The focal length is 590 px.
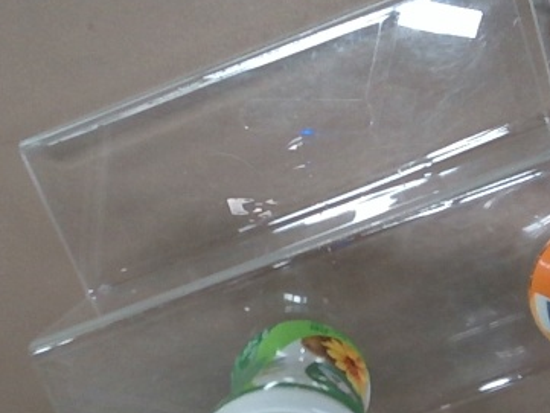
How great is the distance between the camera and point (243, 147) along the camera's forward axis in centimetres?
29.7

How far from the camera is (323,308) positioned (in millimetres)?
300

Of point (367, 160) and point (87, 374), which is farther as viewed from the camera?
point (87, 374)

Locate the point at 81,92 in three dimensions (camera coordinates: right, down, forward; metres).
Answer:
(-0.095, -0.056, 0.303)

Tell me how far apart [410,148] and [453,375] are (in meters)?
0.12

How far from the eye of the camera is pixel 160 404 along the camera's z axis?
315mm

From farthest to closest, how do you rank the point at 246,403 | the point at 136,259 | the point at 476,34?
the point at 136,259
the point at 476,34
the point at 246,403

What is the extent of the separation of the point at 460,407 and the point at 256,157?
0.17 metres

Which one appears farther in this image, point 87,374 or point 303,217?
point 87,374

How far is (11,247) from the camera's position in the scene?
12.38 inches

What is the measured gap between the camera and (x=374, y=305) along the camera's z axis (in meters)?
0.30

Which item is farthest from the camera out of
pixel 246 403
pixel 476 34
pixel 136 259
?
pixel 136 259

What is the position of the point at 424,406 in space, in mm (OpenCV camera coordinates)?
(79, 106, 300)

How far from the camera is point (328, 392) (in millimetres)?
156

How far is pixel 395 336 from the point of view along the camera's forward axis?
0.978 ft

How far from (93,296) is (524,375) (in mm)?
230

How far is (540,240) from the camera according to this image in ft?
0.94

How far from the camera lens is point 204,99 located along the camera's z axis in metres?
0.30

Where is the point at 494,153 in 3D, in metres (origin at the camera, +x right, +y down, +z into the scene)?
(0.109, -0.026, 0.285)

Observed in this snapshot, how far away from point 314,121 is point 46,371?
0.20 metres

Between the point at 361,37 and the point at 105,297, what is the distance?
18.6 centimetres

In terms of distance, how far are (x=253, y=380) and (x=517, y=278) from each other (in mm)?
176
